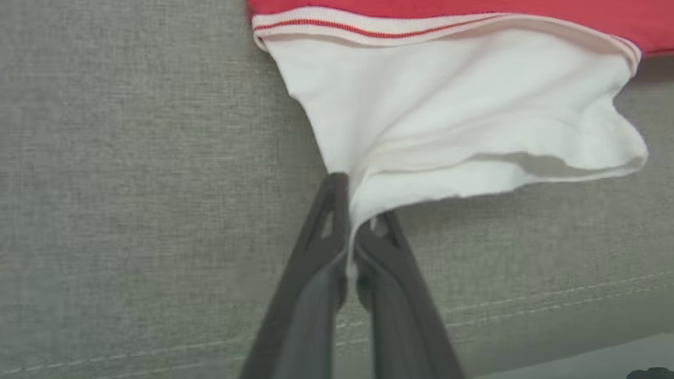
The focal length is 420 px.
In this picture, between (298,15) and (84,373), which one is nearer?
(84,373)

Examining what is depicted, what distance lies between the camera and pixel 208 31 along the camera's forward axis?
177 millimetres

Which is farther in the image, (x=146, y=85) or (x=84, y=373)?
(x=146, y=85)

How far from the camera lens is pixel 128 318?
0.143 metres

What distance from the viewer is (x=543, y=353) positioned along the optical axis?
0.192m

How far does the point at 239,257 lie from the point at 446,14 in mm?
137

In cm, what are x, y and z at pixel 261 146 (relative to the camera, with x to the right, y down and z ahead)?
(-3.1, -1.8, 17.0)

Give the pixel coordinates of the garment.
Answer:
(456, 95)

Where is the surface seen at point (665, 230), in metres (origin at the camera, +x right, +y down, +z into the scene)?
(0.169, 0.021, 0.213)

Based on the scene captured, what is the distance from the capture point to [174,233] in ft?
0.508

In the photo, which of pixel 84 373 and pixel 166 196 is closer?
pixel 84 373

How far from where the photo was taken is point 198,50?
174mm

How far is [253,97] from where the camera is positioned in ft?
0.571

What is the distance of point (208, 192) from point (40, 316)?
0.067 metres

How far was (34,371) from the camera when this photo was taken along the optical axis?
0.134 meters

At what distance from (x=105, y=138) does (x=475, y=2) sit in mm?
171

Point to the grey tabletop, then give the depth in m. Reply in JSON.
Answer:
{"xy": [3, 119], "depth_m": 0.151}

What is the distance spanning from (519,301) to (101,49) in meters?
0.206

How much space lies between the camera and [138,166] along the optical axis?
15.9 cm
